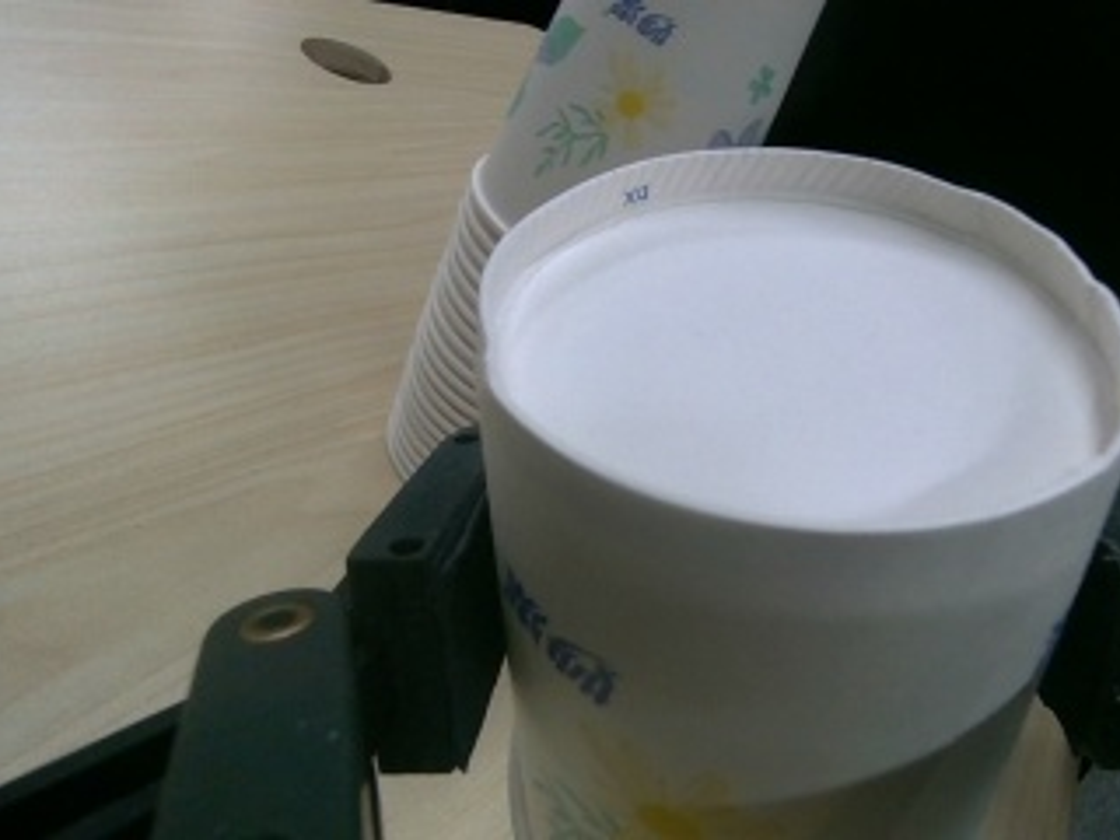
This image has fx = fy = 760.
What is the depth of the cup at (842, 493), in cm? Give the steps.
Physical size ~ 5.1 cm
Endpoints: (491, 493), (1114, 493)
Size in pixels = 1114 - 491 = 623 px
Depth = focal length * physical size / size in pixels = 760 * 5.1 / 623 = 6.2 cm
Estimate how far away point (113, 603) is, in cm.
18.3
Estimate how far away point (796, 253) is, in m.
0.082
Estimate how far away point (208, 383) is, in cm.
24.0
